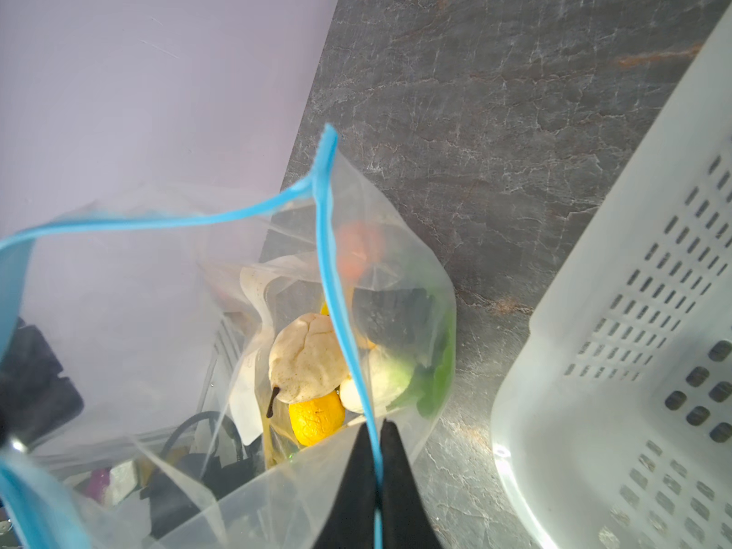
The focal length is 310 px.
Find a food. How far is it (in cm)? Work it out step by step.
Pixel: (314, 416)
Endpoints: (292, 427), (344, 411)
Span in pixels = √((344 - 292)² + (427 - 411)²) = 54 px
True span ≈ 5.2 cm
Depth = focal length · true span / span in pixels = 310 · 5.2 / 54 = 29.9 cm
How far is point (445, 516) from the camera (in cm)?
25.8
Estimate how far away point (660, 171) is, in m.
0.10
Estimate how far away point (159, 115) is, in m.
0.45
